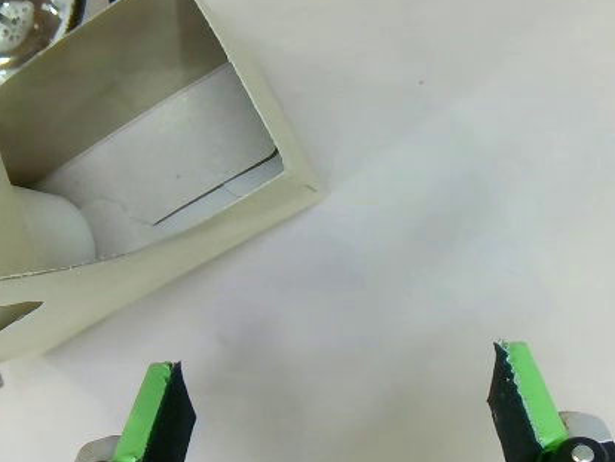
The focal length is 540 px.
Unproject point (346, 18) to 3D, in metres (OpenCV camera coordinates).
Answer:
(0.018, -0.103, 0.247)

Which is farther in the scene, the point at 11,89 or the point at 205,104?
the point at 205,104

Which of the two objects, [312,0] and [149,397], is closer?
[149,397]

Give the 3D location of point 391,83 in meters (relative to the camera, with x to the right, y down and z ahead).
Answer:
(0.039, -0.068, 0.241)

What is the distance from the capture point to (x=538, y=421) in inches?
3.91

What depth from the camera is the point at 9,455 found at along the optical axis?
0.874 feet

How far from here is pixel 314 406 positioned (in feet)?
0.78

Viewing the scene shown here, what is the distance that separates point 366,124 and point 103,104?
0.12 metres

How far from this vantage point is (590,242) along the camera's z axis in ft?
0.72

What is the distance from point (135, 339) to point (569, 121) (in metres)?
0.23

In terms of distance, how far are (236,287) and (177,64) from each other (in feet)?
0.35

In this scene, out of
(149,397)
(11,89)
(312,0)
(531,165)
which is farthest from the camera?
(312,0)

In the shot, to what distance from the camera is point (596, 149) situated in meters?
0.22

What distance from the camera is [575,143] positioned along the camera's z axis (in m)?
0.22

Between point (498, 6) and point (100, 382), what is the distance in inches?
10.79

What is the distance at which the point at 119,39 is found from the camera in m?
0.19

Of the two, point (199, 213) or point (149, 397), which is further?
point (199, 213)

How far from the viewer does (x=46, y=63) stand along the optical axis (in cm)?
17.5

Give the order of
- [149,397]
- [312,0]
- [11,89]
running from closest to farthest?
[149,397], [11,89], [312,0]

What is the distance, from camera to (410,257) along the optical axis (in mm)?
234

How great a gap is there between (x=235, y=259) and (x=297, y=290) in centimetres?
3.3

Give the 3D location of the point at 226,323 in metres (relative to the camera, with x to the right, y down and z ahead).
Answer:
(-0.038, 0.043, 0.247)

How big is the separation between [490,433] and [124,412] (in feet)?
0.59
